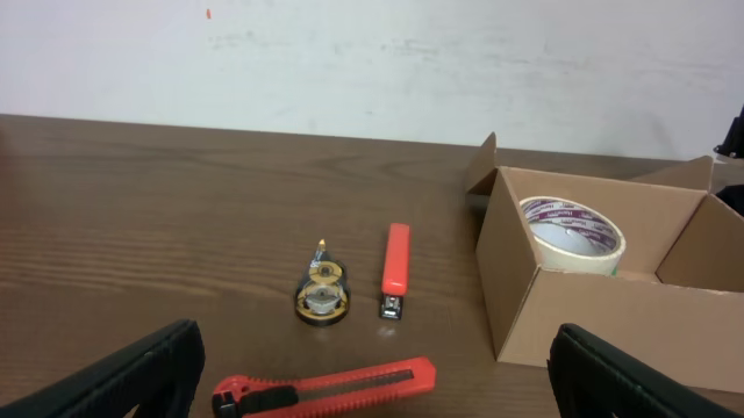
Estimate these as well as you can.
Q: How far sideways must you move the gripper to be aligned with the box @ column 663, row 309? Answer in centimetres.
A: right: 18.2 cm
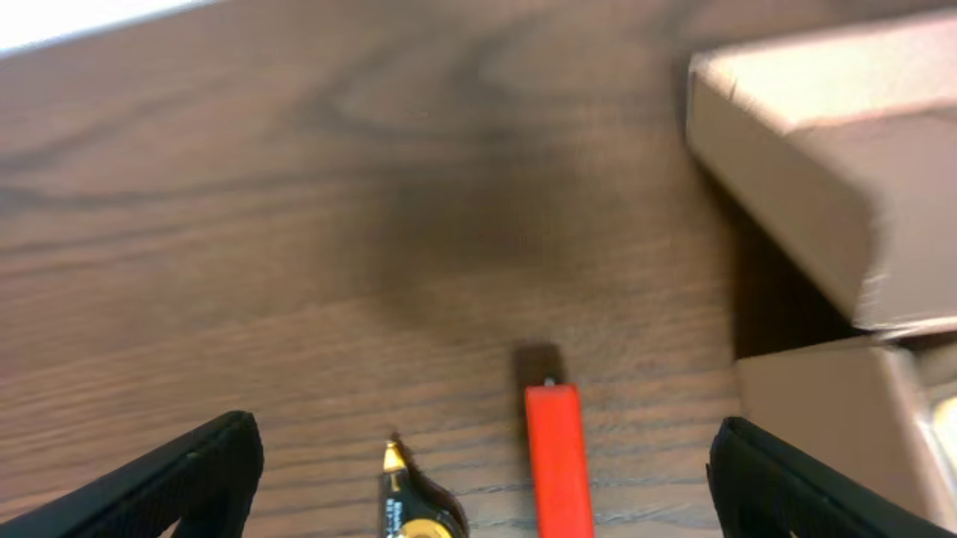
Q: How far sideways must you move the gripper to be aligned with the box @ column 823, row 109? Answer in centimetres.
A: right: 15.9 cm
